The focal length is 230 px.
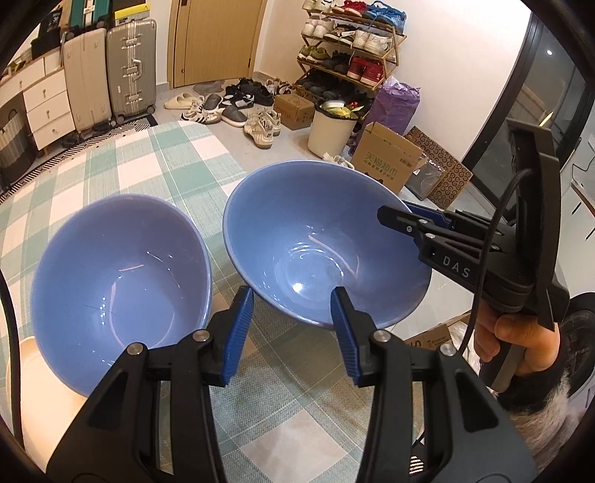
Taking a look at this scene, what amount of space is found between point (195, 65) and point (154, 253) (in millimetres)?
2876

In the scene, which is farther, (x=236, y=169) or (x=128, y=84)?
(x=128, y=84)

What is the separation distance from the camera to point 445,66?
3.457 ft

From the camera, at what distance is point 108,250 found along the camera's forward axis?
20.4 centimetres

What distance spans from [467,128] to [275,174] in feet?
6.02

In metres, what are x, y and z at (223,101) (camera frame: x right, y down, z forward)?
(-0.613, -1.209, 1.771)

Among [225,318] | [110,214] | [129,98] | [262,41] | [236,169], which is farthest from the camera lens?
[262,41]

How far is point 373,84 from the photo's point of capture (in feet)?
4.36

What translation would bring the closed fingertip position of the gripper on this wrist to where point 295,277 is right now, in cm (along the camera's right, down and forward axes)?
(0.5, 1.3, 11.3)

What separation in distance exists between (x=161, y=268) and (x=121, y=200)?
0.296 ft

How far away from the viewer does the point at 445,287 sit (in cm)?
110.2

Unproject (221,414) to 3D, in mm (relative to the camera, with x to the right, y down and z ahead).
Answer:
(-76, 202, 184)

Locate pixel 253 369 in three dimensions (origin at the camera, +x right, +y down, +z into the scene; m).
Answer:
(-0.043, 0.158, 0.227)

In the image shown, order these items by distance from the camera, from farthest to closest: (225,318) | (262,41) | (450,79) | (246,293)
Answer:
(262,41), (450,79), (246,293), (225,318)

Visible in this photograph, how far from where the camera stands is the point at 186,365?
6.3cm

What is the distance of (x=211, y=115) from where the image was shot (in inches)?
62.57

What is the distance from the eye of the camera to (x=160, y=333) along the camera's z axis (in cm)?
19.7

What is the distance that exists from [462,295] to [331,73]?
1.90 meters

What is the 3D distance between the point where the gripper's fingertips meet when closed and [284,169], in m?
0.15

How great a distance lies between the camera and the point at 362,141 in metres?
1.28

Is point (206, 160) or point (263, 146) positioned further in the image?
point (263, 146)

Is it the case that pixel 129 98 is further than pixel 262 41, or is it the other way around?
pixel 262 41

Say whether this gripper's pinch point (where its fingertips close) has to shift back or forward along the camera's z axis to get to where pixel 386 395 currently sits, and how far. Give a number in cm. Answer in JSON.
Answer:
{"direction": "back", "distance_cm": 8.0}

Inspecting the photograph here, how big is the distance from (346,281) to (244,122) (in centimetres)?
169.6

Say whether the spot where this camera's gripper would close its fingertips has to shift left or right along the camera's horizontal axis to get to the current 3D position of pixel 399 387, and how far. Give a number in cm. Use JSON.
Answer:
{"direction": "right", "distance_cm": 3.4}

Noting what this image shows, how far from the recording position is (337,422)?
0.649 feet

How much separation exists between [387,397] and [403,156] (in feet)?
4.54
